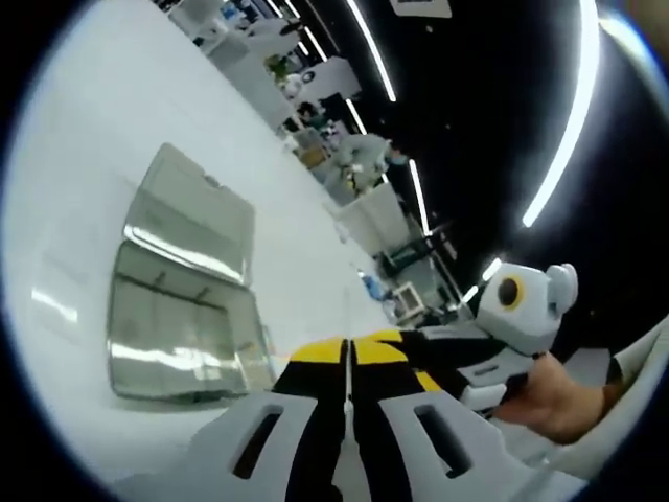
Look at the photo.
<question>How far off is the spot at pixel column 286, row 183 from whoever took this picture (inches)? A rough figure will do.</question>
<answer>31 inches</answer>
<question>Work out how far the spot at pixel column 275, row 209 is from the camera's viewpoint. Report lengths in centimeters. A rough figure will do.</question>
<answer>55 centimeters</answer>
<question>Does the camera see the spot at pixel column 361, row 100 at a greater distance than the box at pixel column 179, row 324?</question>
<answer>yes</answer>
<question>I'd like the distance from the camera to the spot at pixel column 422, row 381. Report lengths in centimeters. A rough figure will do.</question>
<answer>11 centimeters</answer>
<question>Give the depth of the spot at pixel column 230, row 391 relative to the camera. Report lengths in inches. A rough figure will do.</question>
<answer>5 inches</answer>
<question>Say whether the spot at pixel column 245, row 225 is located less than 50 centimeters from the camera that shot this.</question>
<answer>yes</answer>
